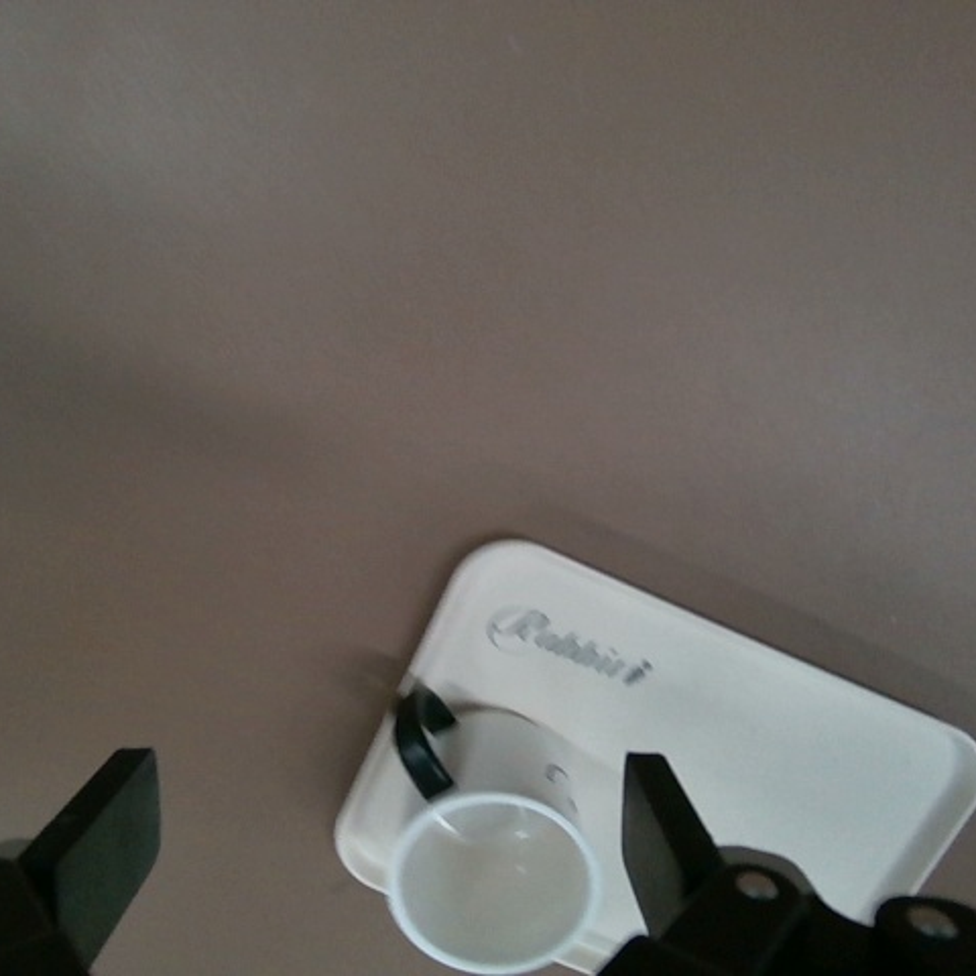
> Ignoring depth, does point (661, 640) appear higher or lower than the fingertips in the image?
higher
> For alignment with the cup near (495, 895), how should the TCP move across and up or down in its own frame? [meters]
right by 0.038 m, down by 0.160 m
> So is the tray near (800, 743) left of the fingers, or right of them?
right
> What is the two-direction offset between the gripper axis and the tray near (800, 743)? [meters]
right by 0.203 m, down by 0.092 m
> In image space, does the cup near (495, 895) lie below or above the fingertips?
below
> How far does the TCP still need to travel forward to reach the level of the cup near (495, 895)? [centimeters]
roughly 22.1 cm
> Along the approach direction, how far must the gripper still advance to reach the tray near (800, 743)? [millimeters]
roughly 249 mm
